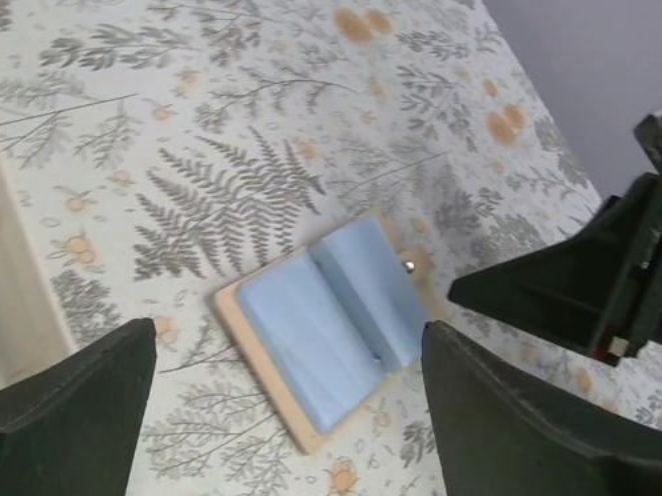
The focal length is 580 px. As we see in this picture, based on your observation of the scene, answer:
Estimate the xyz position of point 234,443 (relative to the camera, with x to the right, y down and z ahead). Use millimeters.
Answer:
(-51, 102, 296)

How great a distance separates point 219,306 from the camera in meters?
0.32

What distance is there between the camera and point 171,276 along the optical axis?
31.5 centimetres

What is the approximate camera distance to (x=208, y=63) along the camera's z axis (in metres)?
0.40

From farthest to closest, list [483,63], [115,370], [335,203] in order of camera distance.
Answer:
[483,63]
[335,203]
[115,370]

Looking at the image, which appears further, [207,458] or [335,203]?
[335,203]

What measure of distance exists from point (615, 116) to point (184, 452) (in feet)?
1.98

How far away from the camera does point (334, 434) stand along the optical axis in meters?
0.33

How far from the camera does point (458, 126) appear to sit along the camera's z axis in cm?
54.4

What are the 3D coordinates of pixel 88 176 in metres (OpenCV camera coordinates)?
(-0.135, -0.040, 0.312)

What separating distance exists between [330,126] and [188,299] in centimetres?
19.2

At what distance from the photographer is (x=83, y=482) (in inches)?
3.79

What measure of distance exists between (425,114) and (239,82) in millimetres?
185

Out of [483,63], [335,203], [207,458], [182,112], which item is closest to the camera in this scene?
[207,458]

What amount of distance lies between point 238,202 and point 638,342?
23.8 cm

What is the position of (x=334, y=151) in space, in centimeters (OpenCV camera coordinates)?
(0.2, -7.2, 43.3)

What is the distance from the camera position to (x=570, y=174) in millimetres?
624

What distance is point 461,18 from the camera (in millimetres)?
637

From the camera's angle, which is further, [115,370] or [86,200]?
[86,200]

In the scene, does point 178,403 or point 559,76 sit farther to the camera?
point 559,76

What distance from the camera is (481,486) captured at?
0.345 ft

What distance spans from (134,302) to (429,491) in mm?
211

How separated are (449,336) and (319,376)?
208mm
